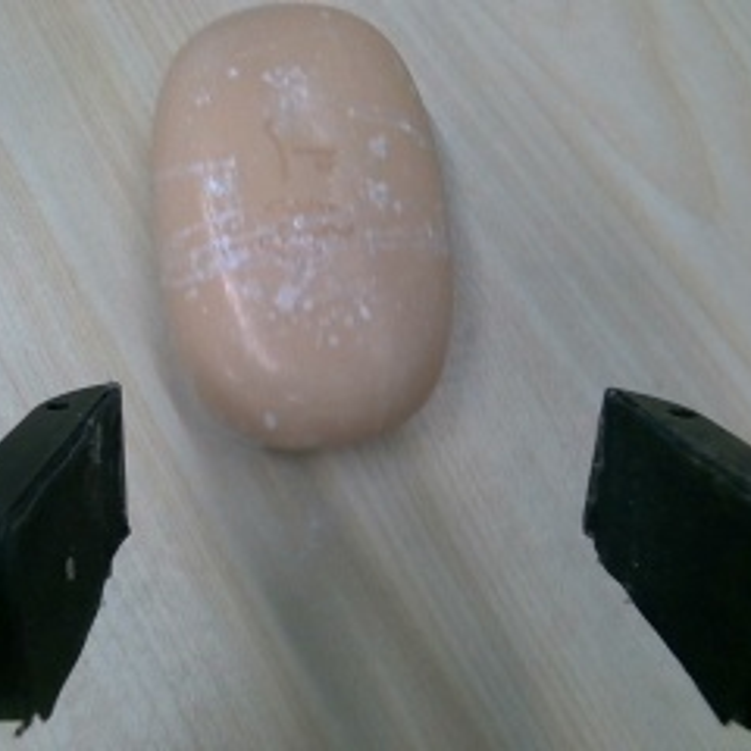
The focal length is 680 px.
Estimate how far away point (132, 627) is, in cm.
14.1
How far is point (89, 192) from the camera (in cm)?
15.4
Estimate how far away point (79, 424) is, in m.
0.081
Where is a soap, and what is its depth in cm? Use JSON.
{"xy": [301, 220], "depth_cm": 12.4}
